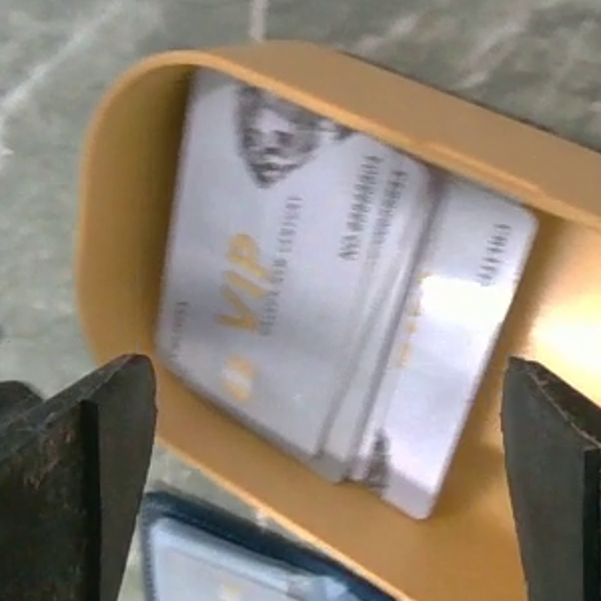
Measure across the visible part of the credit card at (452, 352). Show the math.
Physical size ≈ 2.0 cm
Edge pixels: (400, 335), (485, 364)
Size in pixels = sqrt((485 - 400)^2 + (364 - 335)^2) = 90 px
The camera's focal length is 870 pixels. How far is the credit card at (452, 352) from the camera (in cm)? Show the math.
Distance from the camera = focal length * physical size / size in pixels = 870 * 2.0 / 90 = 19.3 cm
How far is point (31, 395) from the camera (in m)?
0.183
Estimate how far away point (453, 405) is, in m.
0.197
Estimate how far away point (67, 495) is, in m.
0.107
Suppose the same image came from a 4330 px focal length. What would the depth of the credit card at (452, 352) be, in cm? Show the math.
Distance from the camera = focal length * physical size / size in pixels = 4330 * 2.0 / 90 = 96.2 cm
